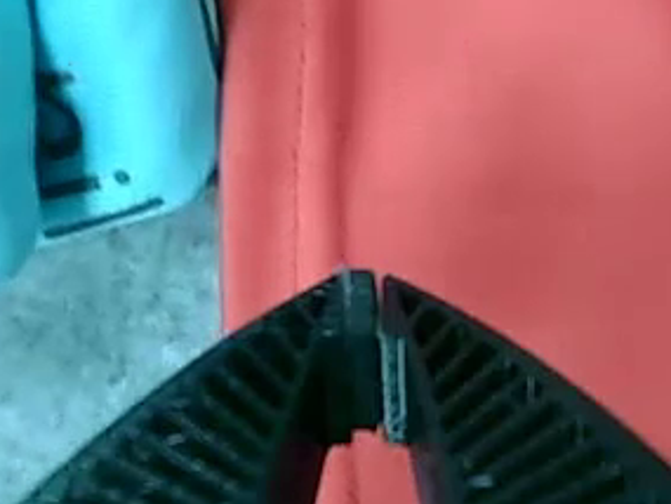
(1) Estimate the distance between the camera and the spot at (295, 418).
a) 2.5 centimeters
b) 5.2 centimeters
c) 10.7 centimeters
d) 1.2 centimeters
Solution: c)
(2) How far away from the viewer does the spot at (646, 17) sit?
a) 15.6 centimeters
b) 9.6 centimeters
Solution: a)
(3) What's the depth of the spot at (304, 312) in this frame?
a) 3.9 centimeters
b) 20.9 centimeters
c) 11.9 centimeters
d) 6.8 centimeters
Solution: c)
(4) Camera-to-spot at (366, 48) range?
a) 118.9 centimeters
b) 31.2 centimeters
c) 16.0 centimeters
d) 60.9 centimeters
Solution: c)
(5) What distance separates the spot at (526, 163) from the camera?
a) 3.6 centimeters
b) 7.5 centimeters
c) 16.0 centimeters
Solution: c)
